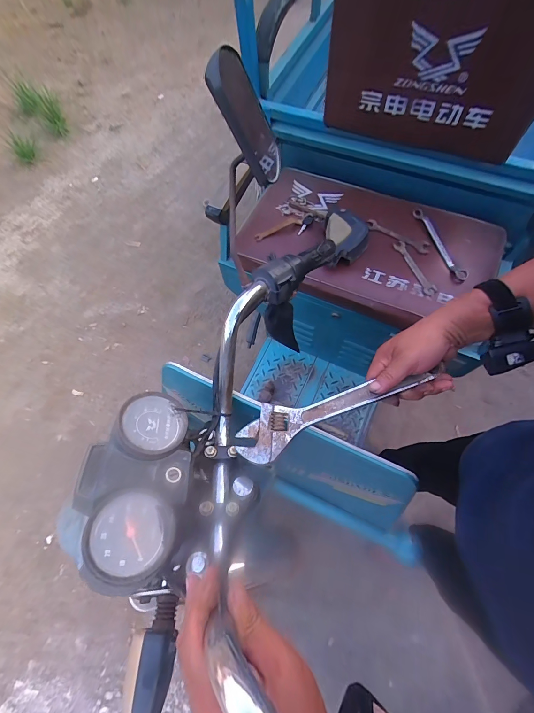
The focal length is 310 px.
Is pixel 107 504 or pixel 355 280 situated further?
pixel 355 280

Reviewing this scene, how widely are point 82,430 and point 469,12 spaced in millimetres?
1597

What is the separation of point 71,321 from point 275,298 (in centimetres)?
135.6

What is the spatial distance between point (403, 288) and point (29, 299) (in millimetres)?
1695

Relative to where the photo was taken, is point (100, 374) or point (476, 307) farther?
point (100, 374)

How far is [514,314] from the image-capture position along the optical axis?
1.138ft

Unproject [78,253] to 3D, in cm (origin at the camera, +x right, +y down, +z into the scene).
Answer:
(-97.7, -53.2, 160.5)

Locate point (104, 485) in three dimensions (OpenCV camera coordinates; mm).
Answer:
(-179, 142, 341)

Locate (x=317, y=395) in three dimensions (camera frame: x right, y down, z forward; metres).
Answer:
(0.169, 0.129, 1.035)

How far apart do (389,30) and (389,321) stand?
0.498 meters

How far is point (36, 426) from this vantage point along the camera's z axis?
130.1cm

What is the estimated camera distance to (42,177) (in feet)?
5.923

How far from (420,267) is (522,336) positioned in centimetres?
39.0

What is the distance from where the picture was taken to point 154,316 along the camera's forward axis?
1430 mm

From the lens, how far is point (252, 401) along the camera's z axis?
1.575 ft

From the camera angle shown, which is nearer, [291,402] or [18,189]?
[291,402]

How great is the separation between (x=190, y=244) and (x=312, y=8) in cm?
97.3

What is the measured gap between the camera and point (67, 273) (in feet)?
5.134

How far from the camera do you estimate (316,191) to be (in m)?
0.806

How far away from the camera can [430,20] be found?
47.8 centimetres

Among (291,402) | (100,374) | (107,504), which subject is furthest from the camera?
(100,374)

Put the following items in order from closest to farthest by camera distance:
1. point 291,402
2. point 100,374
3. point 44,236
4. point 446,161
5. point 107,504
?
point 107,504
point 446,161
point 291,402
point 100,374
point 44,236

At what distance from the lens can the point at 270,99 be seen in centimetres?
78.1
